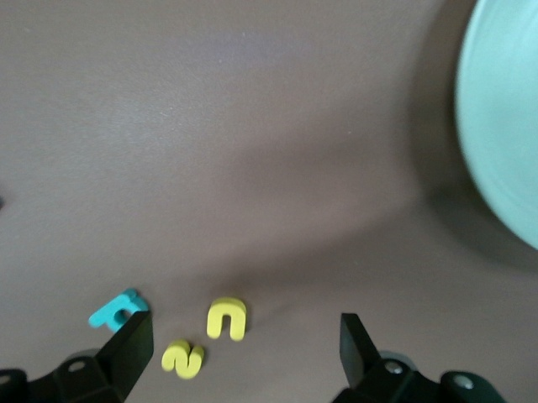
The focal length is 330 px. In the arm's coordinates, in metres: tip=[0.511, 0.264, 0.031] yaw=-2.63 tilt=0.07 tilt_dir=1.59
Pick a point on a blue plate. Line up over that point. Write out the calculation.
Blue plate: pixel (498, 69)
Going straight down, the gripper lands at: (255, 287)
Gap right in the image ~ 0.132 m
Gap up in the image ~ 0.124 m
Image right, in the arm's axes = (cos(yaw), sin(yaw)) = (cos(-2.63), sin(-2.63)) = (-0.872, -0.490)
Image up, in the arm's axes = (-sin(yaw), cos(yaw)) = (0.490, -0.872)
Move = gap right * image right + gap up * image up = 0.132 * (-0.872, -0.490) + 0.124 * (0.490, -0.872) = (-0.054, -0.173) m
Target = tip + move = (0.511, 0.264) + (-0.054, -0.173) = (0.457, 0.091) m
Length of the move = sqrt((-0.054)**2 + (-0.173)**2) = 0.181 m
Lined up already (within 0.02 m)? 0.181 >= 0.02, so no
